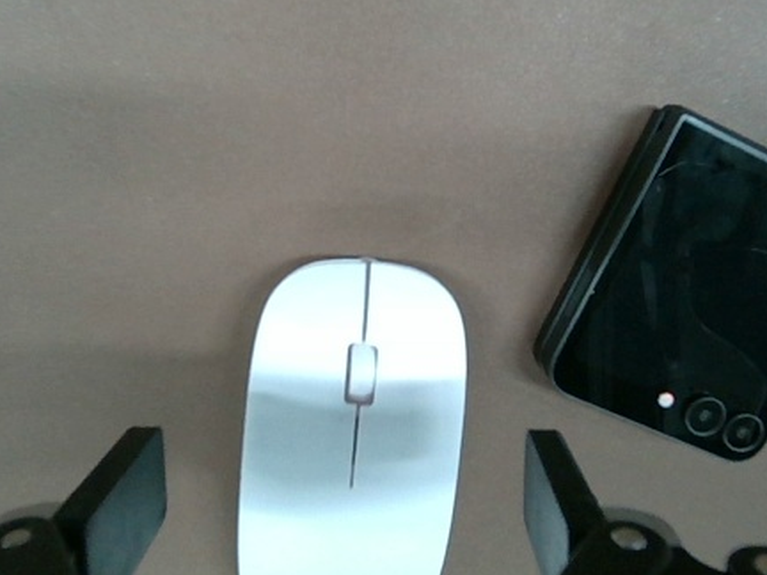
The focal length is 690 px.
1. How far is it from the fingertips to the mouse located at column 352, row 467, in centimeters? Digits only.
1.3
